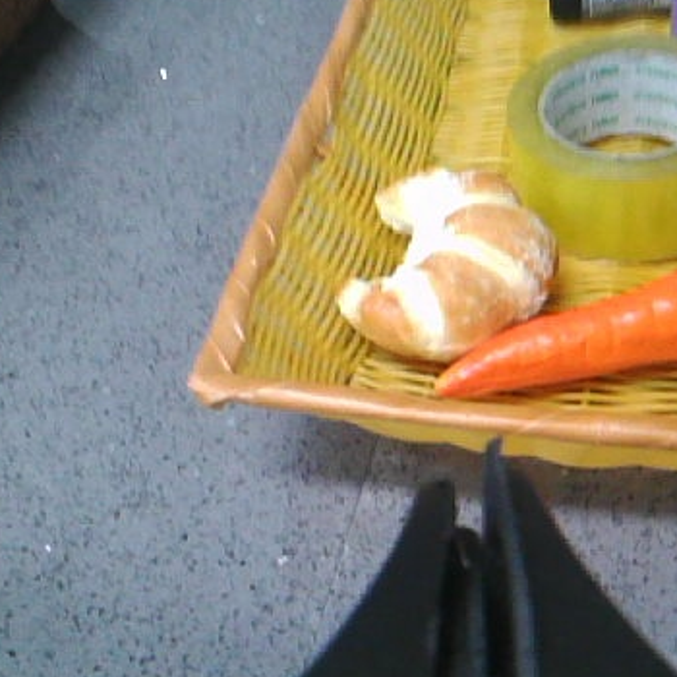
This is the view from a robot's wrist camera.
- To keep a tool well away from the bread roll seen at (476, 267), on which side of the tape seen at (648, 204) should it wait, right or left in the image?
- right
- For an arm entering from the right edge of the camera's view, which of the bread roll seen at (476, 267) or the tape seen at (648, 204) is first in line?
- the tape
